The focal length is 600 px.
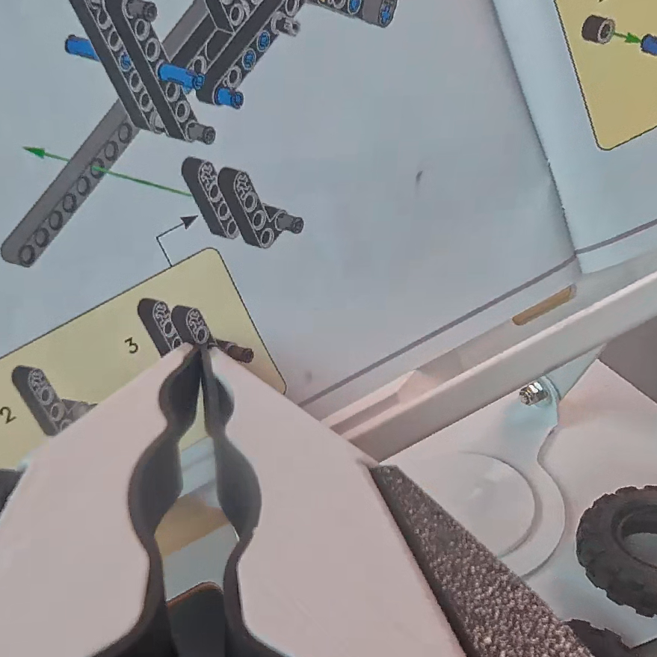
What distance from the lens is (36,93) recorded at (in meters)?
0.128

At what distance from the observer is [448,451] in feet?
1.113

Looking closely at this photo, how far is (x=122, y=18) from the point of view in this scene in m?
0.135

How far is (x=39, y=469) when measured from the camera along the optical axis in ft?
0.285

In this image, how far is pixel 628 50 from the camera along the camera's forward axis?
173mm

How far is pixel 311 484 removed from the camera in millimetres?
92

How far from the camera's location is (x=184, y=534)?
143 mm

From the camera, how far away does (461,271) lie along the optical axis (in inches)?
6.63
